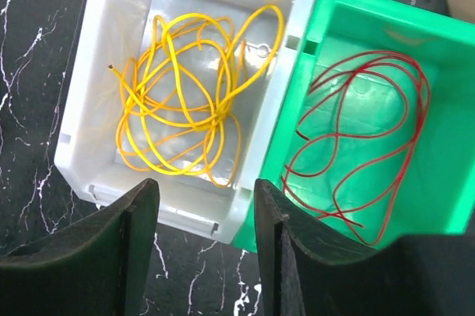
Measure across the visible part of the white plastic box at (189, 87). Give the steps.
Physical size ≈ 11.9 cm
Opposite edges: (76, 55), (277, 112)
Size in pixels = √((277 - 76)² + (112 - 55)²) = 209 px
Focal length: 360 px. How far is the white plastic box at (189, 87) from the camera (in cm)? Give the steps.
Depth = focal length × physical size / size in pixels = 360 × 11.9 / 209 = 20.5 cm
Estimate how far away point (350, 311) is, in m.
0.046
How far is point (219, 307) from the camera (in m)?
0.310
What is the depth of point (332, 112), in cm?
26.9
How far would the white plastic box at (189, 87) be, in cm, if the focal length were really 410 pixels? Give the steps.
Depth = focal length × physical size / size in pixels = 410 × 11.9 / 209 = 23.3 cm
